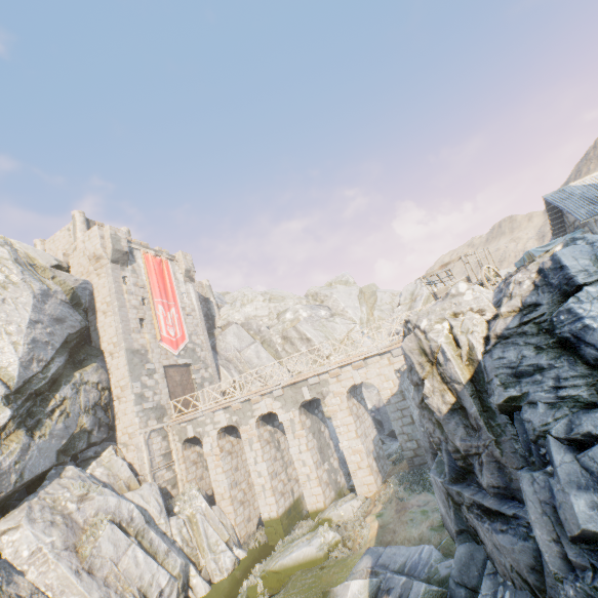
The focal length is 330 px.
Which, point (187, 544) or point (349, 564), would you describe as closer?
point (349, 564)

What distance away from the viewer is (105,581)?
43.5ft

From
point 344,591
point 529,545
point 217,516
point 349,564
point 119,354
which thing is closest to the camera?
point 529,545

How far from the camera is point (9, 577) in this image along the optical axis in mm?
11871

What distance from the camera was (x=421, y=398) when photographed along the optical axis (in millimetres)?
10201

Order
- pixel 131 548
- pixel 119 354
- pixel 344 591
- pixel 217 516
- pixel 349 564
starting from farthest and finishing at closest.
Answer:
pixel 119 354
pixel 217 516
pixel 131 548
pixel 349 564
pixel 344 591

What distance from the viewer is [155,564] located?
48.4ft

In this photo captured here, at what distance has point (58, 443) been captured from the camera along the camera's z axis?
16.1 metres

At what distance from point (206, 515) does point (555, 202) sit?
2958cm

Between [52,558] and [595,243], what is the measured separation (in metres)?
19.9

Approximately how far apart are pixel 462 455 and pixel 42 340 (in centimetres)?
1980

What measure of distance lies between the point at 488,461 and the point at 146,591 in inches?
612

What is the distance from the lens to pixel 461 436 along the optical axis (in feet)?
26.1

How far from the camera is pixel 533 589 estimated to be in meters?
6.28

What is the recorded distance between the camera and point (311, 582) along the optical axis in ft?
39.1

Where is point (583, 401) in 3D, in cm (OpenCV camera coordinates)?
(442, 160, 528)

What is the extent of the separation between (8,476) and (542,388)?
18440mm

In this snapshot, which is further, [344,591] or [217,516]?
[217,516]

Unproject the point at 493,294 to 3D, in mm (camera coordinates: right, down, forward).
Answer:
(4948, -97, 8528)

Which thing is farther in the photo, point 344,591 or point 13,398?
point 13,398

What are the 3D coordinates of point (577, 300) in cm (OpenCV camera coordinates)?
(476, 2, 577)

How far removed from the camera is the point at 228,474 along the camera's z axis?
2059 centimetres

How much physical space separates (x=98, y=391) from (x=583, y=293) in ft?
76.9
